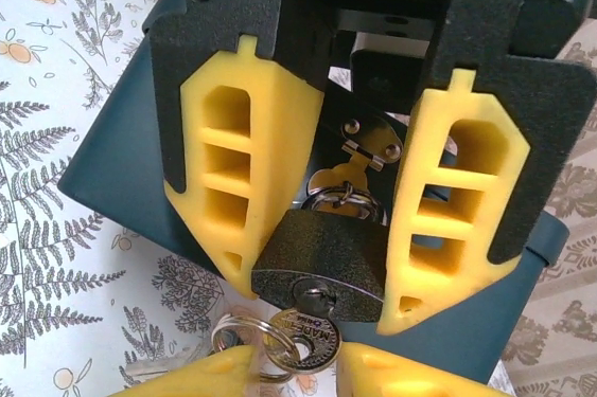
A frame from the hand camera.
- Relative to the hand, does the shut dark blue painted box at (120, 159) fall on the left or right?
- left
- How far must the jaws travel forward to reach the level of the shut dark blue painted box at (120, 159)?
- 5.2 centimetres
- The distance from the gripper fingertips to the small dark-grey metal padlock at (322, 260) is what?
- 2.4 centimetres
- Which direction and how far sideways to align the fingertips with the thin silvery key at (309, 342)?
- 0.3 centimetres to the right
- Seen from my wrist camera, is the shut dark blue painted box at (120, 159) above or below my line, and how far?
- 3.1 centimetres up
